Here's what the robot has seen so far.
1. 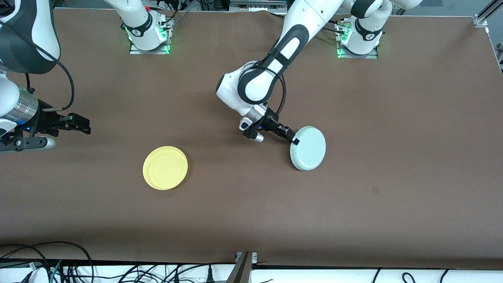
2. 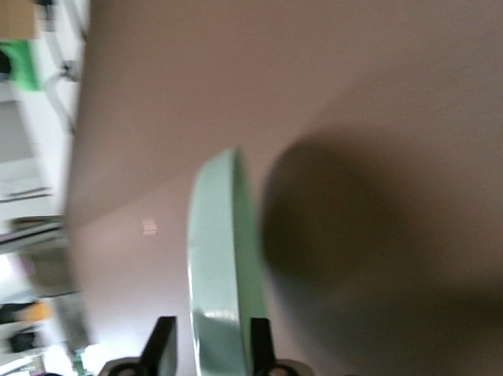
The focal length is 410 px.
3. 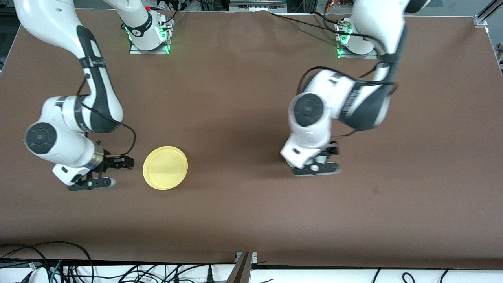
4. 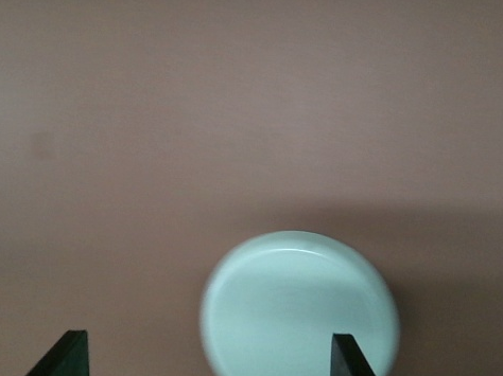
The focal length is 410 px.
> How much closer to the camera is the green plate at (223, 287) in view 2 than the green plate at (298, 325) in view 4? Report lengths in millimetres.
201 millimeters.
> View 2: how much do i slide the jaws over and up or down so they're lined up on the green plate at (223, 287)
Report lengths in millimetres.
Right by 5 millimeters and up by 19 millimeters.
